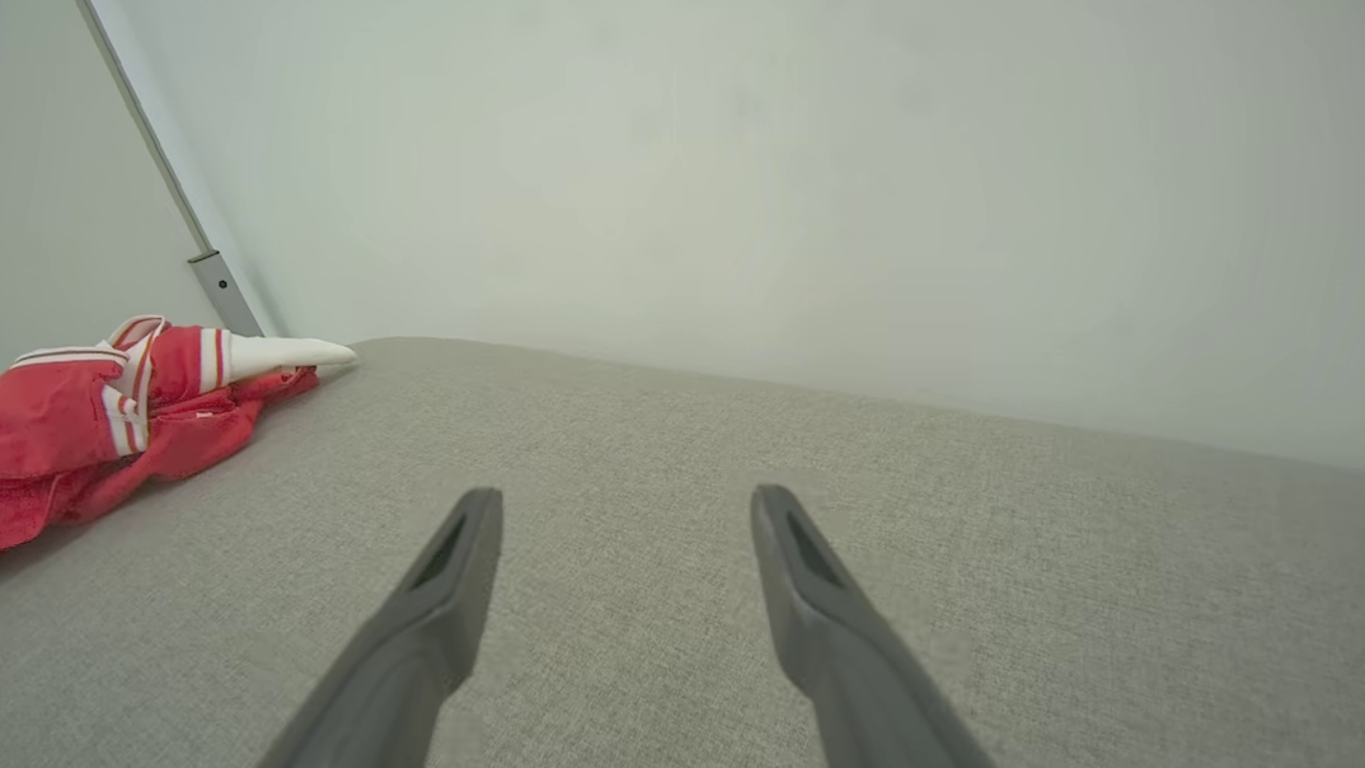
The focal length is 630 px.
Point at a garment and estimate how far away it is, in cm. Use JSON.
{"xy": [117, 412], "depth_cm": 32.9}
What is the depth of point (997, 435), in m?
0.303
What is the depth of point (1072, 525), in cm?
23.7
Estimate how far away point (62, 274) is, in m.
0.738
